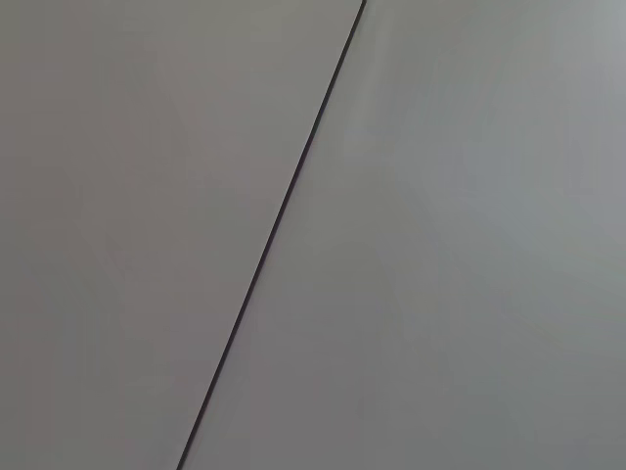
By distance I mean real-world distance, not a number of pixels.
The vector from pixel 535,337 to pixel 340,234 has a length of 7.2 in.
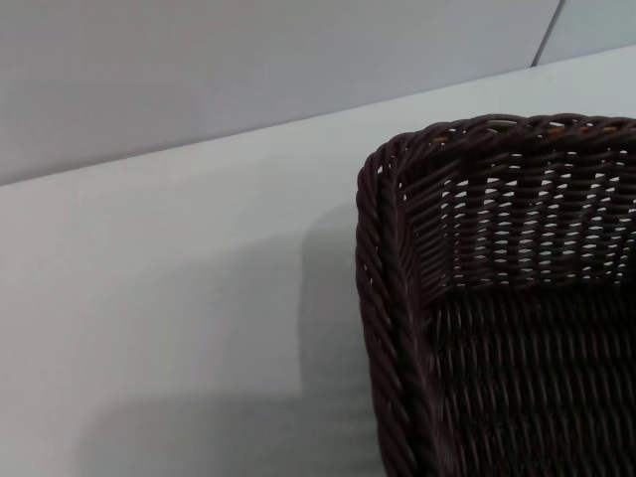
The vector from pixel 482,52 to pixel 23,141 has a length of 12.7 in.
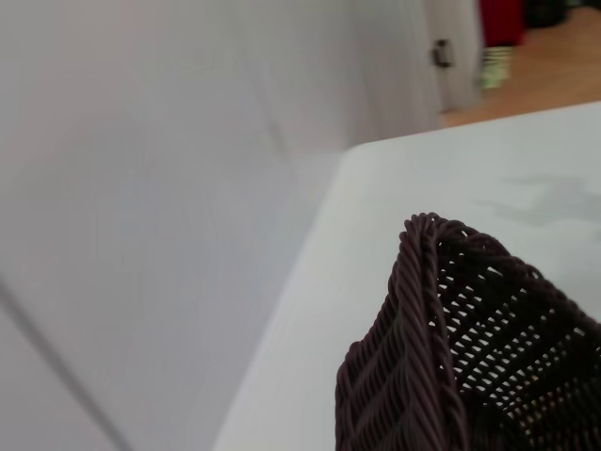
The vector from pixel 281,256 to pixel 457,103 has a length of 64.5 in.
